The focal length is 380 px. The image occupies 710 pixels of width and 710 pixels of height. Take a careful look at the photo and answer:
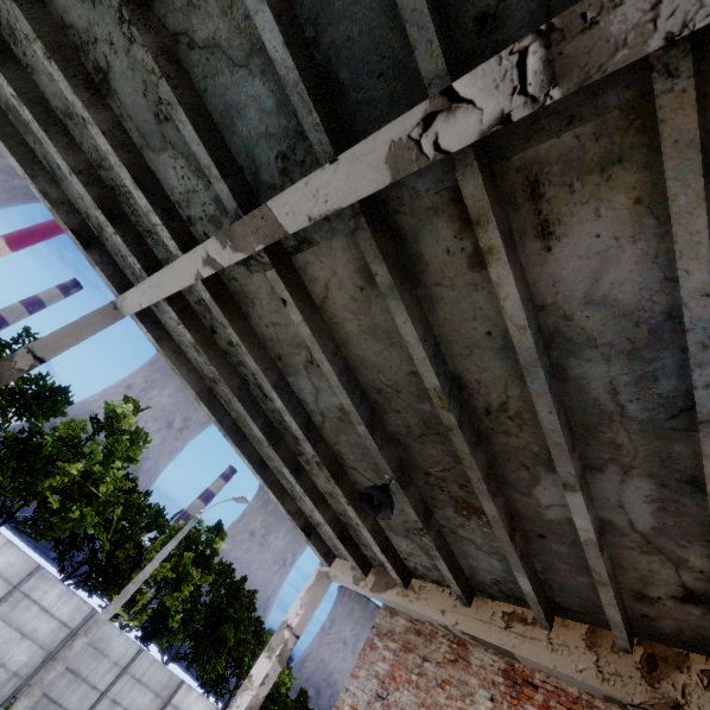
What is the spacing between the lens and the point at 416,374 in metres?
4.40

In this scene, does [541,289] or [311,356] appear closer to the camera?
[541,289]

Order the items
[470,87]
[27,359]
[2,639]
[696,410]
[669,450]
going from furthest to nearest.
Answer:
1. [2,639]
2. [27,359]
3. [669,450]
4. [696,410]
5. [470,87]

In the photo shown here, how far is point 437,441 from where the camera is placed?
4.87m

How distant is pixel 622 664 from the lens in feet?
16.5

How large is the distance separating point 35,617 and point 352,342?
19.0 m

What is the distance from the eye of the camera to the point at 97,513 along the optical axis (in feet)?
66.3

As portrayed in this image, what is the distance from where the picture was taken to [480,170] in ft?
8.83

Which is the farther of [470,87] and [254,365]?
[254,365]

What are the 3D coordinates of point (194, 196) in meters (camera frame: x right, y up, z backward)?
(-1.87, 1.83, -4.43)

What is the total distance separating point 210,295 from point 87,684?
20.1 m

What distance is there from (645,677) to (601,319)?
505 cm

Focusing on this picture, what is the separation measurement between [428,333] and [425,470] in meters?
2.38

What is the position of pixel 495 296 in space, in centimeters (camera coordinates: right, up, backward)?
(126, 52, -343)

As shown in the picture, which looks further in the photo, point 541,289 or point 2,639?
point 2,639

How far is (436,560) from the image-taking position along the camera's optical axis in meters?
6.06

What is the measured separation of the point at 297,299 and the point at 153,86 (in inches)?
99.1

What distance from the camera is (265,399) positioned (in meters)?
6.23

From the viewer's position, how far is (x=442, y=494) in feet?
17.9

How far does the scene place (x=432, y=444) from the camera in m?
4.95

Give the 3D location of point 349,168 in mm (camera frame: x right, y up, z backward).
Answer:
(-37, 1247, -2570)

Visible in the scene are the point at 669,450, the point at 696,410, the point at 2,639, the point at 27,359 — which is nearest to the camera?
the point at 696,410

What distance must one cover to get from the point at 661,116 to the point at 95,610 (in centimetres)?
2237
